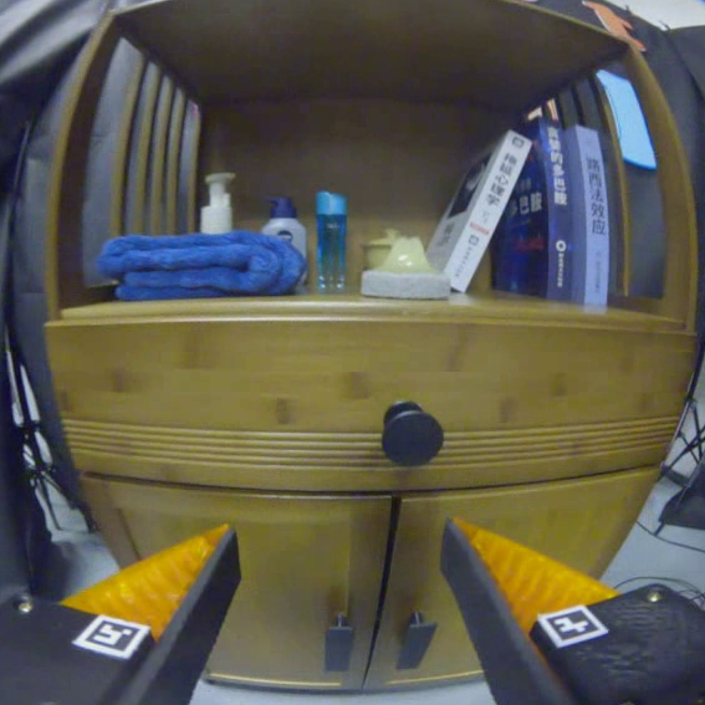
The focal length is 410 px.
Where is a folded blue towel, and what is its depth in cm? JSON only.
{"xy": [200, 262], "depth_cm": 30.2}
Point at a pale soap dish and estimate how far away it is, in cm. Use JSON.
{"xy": [404, 271], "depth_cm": 30.0}
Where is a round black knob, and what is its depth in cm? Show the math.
Location: (413, 434)
Edge pixels: (383, 431), (445, 438)
Size in pixels = √((445 - 383)² + (438 - 431)²) = 62 px
True size ≈ 3.8 cm
Distance = focal length · true size / size in pixels = 410 · 3.8 / 62 = 25.1 cm
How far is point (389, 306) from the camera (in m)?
0.261
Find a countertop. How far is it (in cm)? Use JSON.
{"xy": [354, 310], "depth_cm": 26.1}
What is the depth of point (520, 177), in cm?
43.6
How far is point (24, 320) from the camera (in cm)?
55.8
